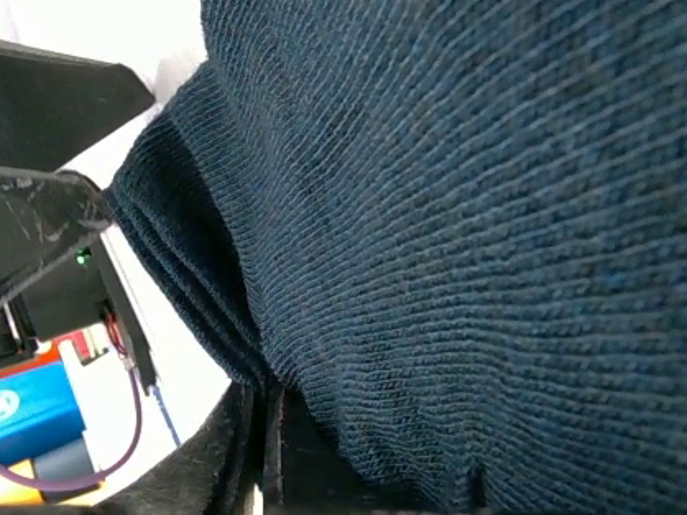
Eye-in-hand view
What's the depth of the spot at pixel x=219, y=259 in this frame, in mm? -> 136
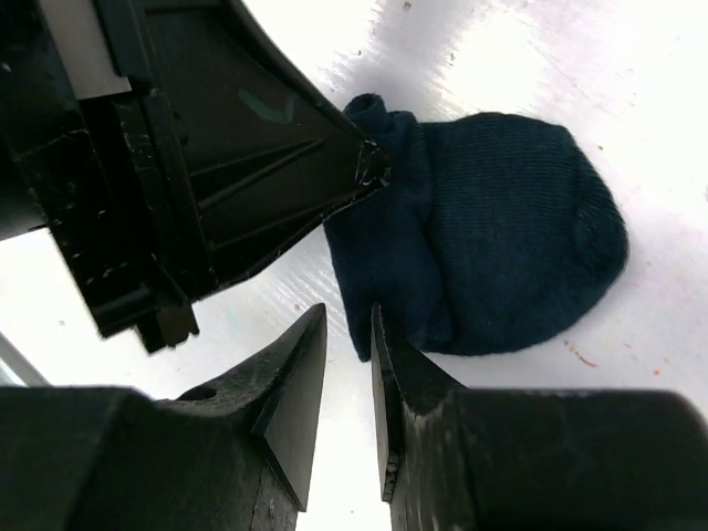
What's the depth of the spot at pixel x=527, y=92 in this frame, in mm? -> 146
